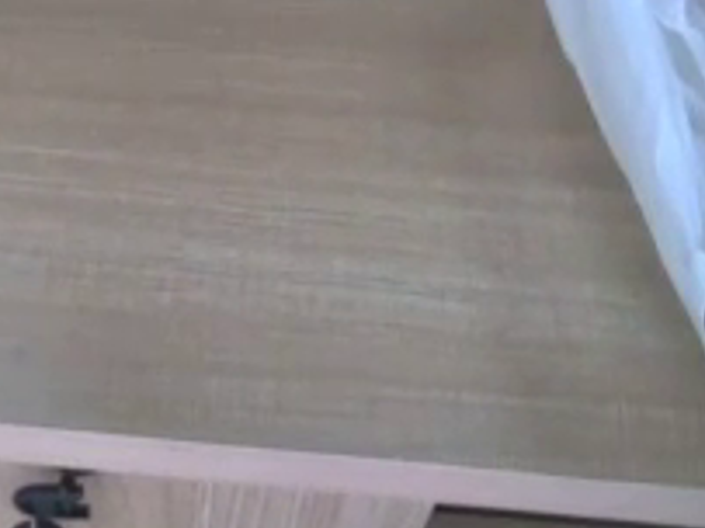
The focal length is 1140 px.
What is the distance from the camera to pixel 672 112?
367mm

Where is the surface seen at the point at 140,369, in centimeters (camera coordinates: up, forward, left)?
(-3.8, 40.0, 7.6)

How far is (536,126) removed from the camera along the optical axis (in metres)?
0.507

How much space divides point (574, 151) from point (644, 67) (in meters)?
0.126

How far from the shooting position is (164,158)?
0.463 metres

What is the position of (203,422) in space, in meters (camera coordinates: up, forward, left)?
(-0.055, 0.391, 0.052)

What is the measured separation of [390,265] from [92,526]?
169mm

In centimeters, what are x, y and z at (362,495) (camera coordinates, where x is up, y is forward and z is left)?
(-9.1, 45.0, -0.3)

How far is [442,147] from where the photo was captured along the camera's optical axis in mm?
492

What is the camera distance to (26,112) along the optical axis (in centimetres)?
46.8

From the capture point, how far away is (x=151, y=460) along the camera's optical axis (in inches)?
15.46

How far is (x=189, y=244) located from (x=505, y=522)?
0.178 metres

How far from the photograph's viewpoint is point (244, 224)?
1.474 ft

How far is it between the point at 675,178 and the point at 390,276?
0.121 meters

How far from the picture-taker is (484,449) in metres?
0.404

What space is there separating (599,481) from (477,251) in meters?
0.102

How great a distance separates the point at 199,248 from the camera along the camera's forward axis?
17.25 inches

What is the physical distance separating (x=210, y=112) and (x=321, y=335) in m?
0.118
